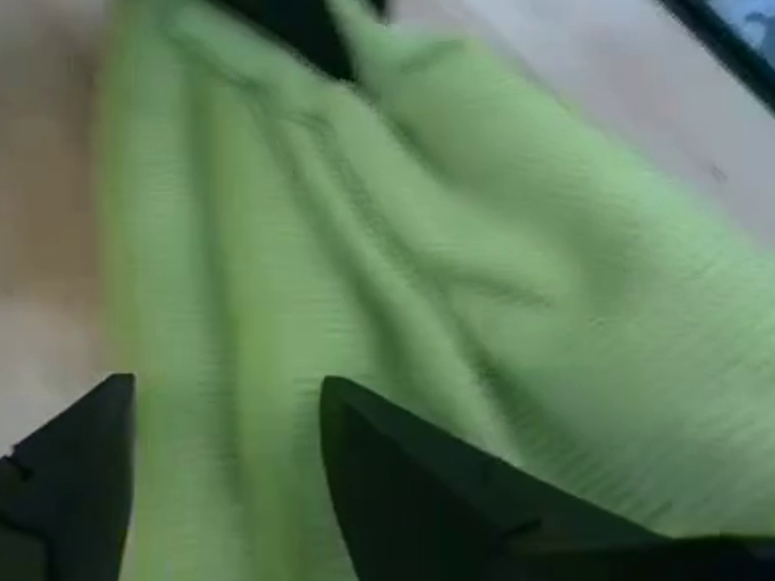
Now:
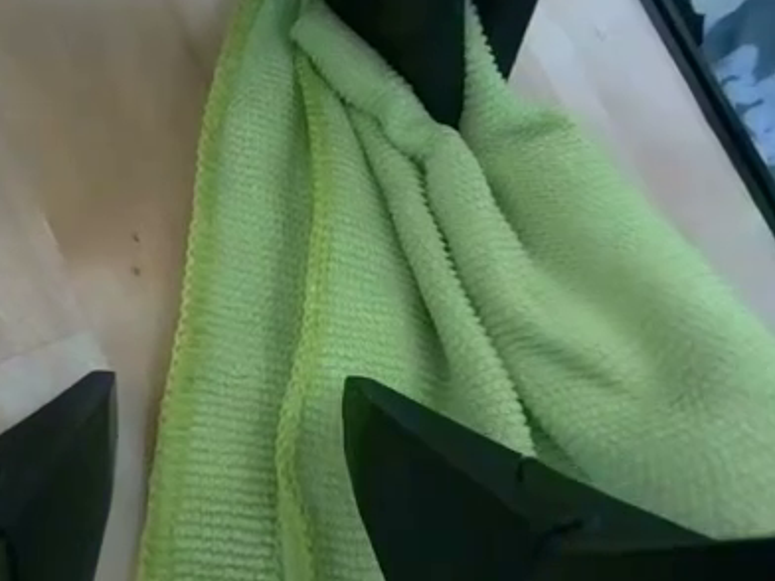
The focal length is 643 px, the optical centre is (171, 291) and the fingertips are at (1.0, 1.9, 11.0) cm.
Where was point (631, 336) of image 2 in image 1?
[555, 249]
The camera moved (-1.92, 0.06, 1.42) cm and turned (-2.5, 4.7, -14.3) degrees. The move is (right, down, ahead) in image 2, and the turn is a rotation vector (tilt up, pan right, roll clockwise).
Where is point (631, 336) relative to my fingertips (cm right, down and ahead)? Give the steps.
Same point in image 1: (555, 249)
Lens distortion: small
With the camera's turn undone = (555, 249) rotated by (2.5, -4.7, 14.3) degrees = (489, 309)
Parallax in x = 489 - 631 = -142 px
Pixels from centre = 489 - 171 = 318 px
Depth = (focal length * move right - pixels from centre * move ahead) / parallax = (643 * (-1.92) - 318 * 1.42) / (-142) = (-1234.56 - 451.56) / (-142) = -1686.12 / (-142) = 11.9 cm
Right of the camera: about 8.7 cm
Down from the camera: about 0.8 cm
From the fingertips = (right, down, depth) - fingertips = (8.7, 0.8, 11.9) - (1.0, 1.9, 11.0) = (7.7, -1.1, 0.9) cm
Between the fingers? no
